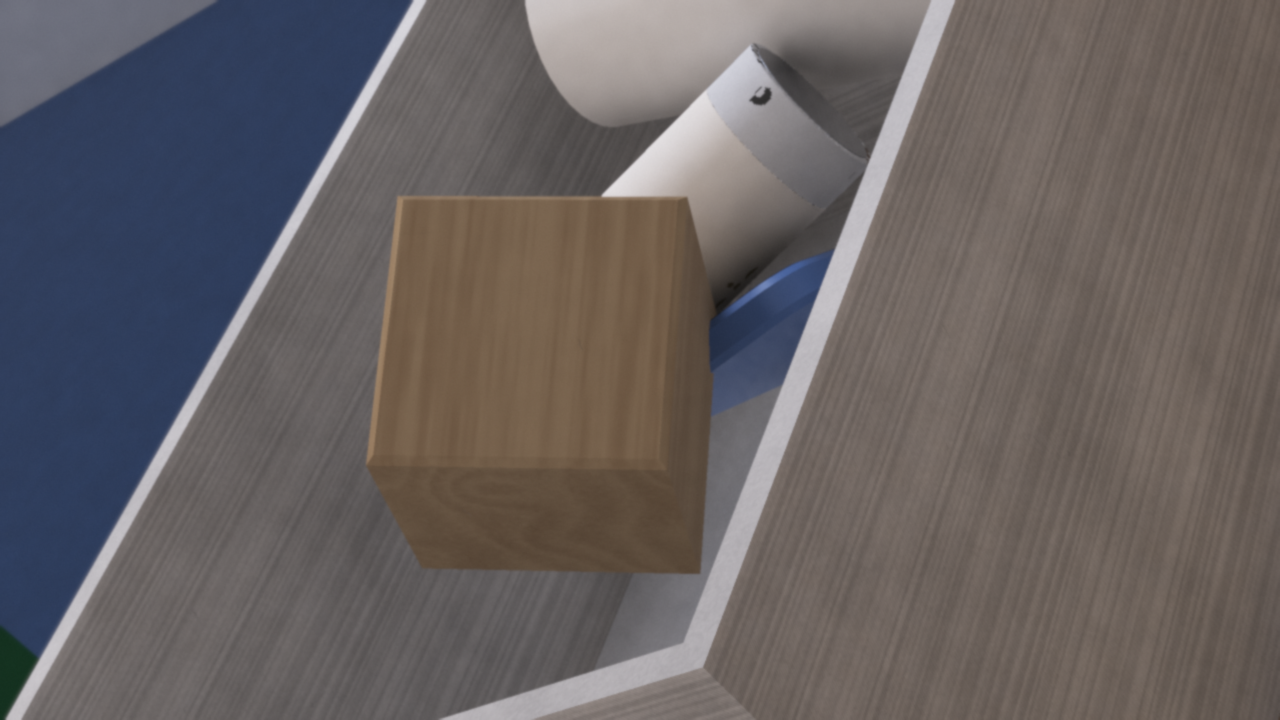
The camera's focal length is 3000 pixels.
Looking at this photo, would you say the spot at (1061, 653) is nearer to the camera than the spot at (1273, 133)? (Y/N) Y
Which sits further from the lens, the block located at (545, 383) or the spot at (520, 580)? Tell me briefly. the spot at (520, 580)
Next: the spot at (1058, 579) or the spot at (659, 124), which is closer to the camera? Tell me briefly. Closer: the spot at (1058, 579)
need distance the spot at (1058, 579) to the spot at (656, 266)
Answer in a sentence. That's roughly 94 millimeters.
How much distance separates the camera from the spot at (1235, 300)? Tell me briefly. Maybe 549 millimeters.
